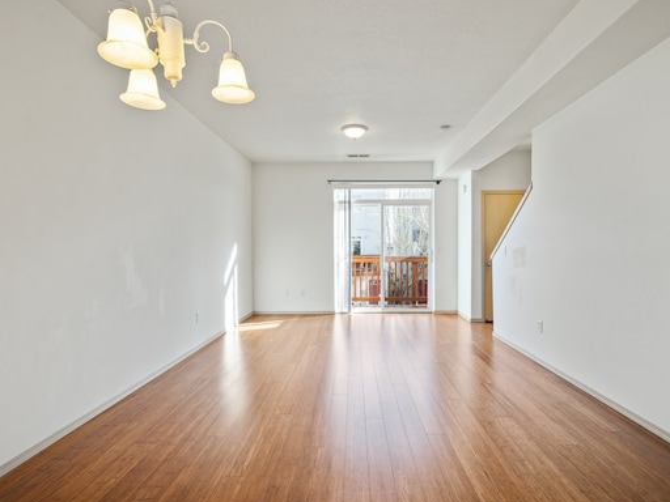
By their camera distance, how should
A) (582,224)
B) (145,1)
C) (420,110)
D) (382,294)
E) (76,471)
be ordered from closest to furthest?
(76,471), (145,1), (582,224), (420,110), (382,294)

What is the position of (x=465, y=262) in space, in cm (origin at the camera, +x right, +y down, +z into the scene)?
(211, 18, 609)

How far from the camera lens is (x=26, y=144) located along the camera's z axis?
2.16 metres

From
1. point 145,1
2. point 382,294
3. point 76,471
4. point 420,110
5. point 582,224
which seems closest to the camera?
point 76,471

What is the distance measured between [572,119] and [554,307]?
1647 millimetres

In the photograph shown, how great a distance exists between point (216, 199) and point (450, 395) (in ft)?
12.0

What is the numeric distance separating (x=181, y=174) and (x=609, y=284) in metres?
3.93

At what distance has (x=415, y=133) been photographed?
4862 millimetres

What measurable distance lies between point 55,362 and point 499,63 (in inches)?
143

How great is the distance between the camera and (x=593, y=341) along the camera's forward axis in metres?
2.83

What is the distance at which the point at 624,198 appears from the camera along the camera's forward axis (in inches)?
98.3

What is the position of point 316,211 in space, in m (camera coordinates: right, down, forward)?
(-0.31, -0.68, 6.61)

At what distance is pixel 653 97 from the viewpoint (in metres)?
2.23

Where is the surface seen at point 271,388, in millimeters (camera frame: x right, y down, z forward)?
(-506, 1118, 3135)

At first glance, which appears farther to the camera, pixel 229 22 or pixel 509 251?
pixel 509 251

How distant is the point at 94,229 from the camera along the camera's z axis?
2689mm

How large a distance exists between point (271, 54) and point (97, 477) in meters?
2.83

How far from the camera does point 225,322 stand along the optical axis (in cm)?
530

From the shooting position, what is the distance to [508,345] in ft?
14.3

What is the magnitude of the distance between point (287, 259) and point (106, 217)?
12.9ft

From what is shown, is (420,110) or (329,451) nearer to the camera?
(329,451)

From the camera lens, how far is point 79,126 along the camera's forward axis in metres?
2.54

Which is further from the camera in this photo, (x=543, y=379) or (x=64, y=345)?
(x=543, y=379)
